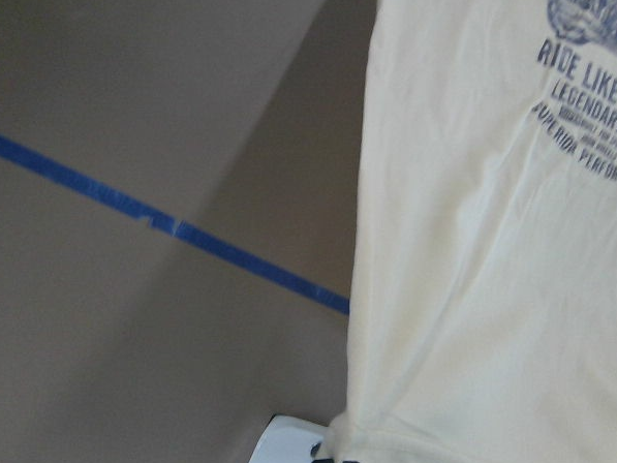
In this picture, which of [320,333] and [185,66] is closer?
[185,66]

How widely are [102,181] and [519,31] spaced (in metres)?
0.276

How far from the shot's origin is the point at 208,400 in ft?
0.970

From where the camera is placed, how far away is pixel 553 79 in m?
0.321

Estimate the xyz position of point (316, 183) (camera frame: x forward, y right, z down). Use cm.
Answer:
(30.0, 0.5, -3.0)

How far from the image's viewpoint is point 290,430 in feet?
0.988

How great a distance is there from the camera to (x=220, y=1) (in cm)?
26.6

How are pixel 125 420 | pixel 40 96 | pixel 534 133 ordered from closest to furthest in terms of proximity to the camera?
1. pixel 40 96
2. pixel 125 420
3. pixel 534 133

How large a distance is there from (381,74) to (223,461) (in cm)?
25.5

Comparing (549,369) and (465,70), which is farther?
(549,369)

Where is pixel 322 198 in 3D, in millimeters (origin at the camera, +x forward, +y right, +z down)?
(303, 9, -21)

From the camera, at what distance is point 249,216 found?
29.3cm

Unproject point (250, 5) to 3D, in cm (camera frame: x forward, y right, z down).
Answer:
(27.1, -3.3, -12.7)

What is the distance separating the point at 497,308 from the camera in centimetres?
30.5

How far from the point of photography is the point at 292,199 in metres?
0.298

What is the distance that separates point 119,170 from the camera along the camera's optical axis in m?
0.268

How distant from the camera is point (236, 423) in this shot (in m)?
0.303

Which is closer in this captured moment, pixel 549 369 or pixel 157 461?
pixel 157 461

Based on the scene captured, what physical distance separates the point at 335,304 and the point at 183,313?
9.6cm

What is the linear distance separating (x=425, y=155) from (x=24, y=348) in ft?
0.812

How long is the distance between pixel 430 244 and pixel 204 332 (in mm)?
143

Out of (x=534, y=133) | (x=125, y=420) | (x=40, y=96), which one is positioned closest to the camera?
(x=40, y=96)

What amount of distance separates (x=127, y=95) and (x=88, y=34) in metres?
0.035
